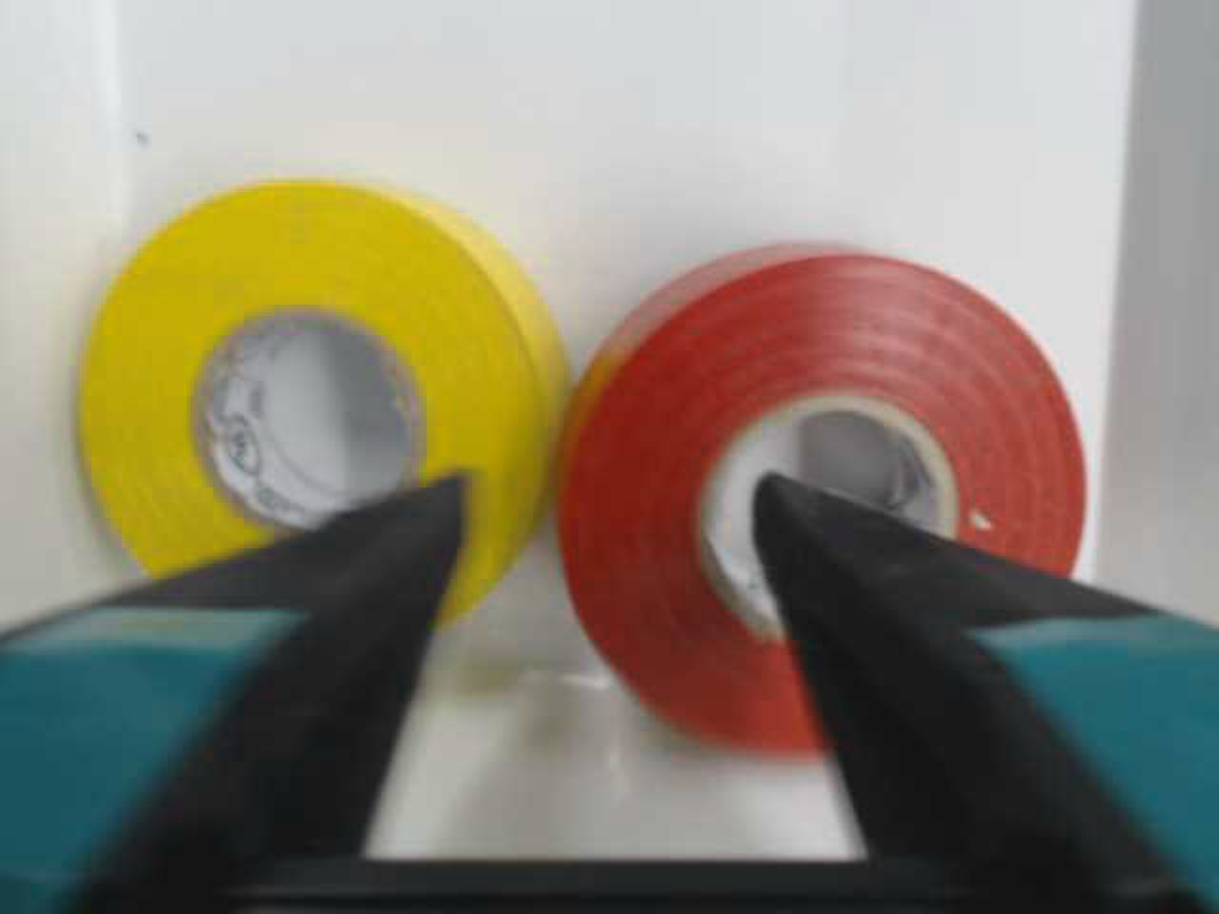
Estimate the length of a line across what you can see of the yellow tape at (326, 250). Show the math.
Actual size ≈ 7.4 cm
Edge pixels: (82, 356), (559, 423)
Apparent size = √((559 − 82)² + (423 − 356)²) = 482 px
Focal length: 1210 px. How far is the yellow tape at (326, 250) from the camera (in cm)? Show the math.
Distance from the camera = focal length × actual size ÷ apparent size = 1210 × 7.4 ÷ 482 = 18.6 cm
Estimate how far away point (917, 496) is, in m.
0.17
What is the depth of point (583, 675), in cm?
20.3
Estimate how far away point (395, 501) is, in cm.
14.2
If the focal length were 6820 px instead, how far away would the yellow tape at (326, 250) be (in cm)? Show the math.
Distance from the camera = focal length × actual size ÷ apparent size = 6820 × 7.4 ÷ 482 = 104.7 cm
